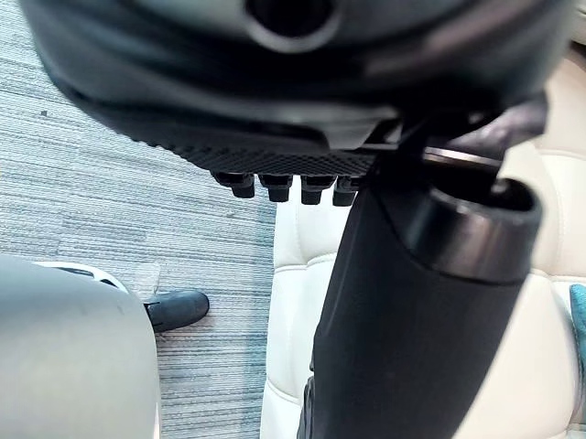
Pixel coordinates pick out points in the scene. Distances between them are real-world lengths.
distance from point (114, 182) to point (229, 255) = 266 millimeters.
proximity winner point (229, 255) vs point (24, 401) = Point (24, 401).
depth at point (114, 182) = 542 millimeters.
camera range to point (473, 124) = 49 millimeters.
